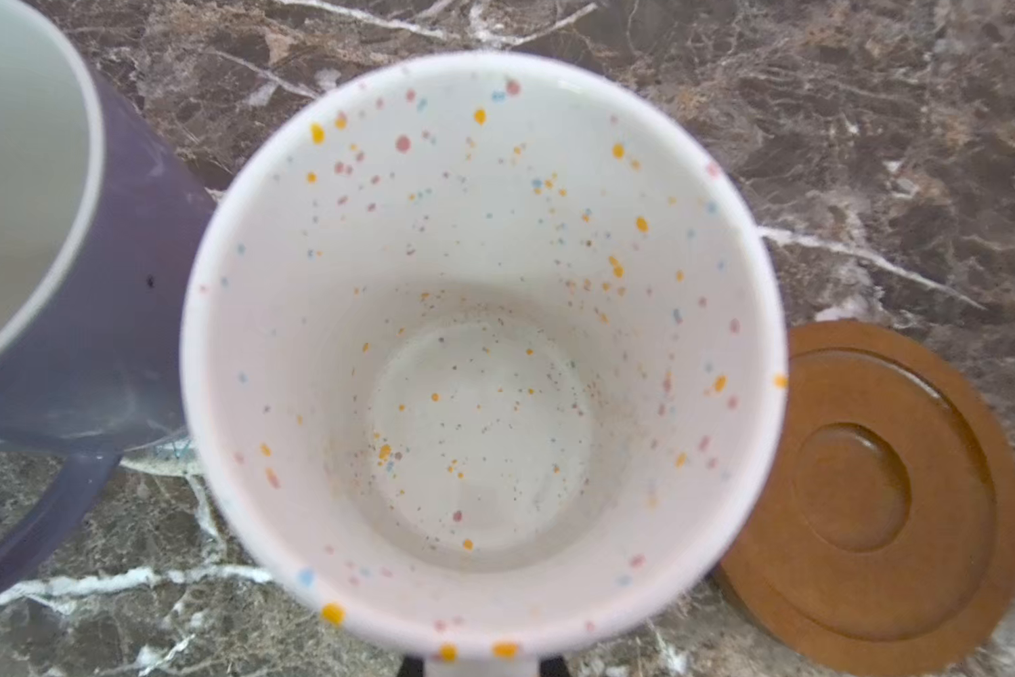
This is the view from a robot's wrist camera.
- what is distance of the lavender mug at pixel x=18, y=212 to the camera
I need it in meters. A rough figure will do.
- 0.14 meters
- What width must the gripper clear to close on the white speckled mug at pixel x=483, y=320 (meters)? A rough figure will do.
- 0.09 meters
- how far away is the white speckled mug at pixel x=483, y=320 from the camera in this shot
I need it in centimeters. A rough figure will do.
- 14 centimeters
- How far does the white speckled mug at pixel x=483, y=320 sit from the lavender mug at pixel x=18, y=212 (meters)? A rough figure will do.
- 0.15 meters
